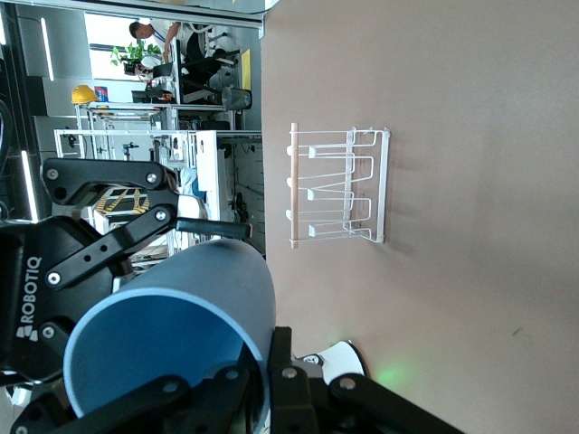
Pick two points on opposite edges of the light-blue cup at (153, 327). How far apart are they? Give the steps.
True span ≈ 7.7 cm
Endpoints: (78, 324), (271, 334)
Span in pixels = √((271 - 78)² + (334 - 324)²) = 193 px
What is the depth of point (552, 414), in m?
0.45
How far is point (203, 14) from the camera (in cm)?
121.2
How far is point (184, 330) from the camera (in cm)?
20.9
